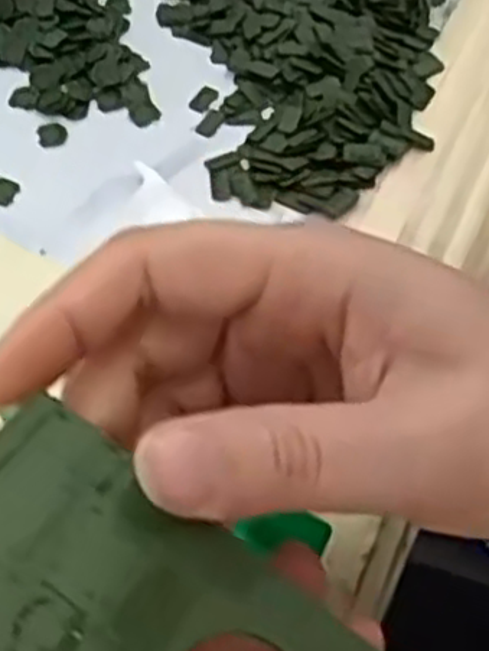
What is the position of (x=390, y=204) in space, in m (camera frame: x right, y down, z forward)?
(0.052, -0.044, 0.340)

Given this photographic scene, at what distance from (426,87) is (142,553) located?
26.3 centimetres

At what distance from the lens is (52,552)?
165 millimetres

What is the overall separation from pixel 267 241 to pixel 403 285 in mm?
29

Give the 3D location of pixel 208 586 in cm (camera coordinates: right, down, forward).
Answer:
(-0.7, 4.7, 17.0)

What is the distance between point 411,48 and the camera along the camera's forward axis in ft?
1.28

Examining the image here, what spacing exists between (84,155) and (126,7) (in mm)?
89

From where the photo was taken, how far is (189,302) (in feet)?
0.63

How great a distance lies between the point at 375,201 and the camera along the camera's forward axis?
0.34 meters

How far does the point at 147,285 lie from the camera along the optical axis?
0.620 ft

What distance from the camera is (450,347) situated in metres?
0.19

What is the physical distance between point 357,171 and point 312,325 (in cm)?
16.1

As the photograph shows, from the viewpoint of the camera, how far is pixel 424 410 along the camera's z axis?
0.586 feet

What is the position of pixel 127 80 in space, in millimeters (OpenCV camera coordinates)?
(-46, -97, 362)

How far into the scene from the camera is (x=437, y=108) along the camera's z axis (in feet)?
1.21

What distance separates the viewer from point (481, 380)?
183mm

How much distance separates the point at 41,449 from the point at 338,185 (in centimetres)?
19.8

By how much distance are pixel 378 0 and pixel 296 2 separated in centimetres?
3.9
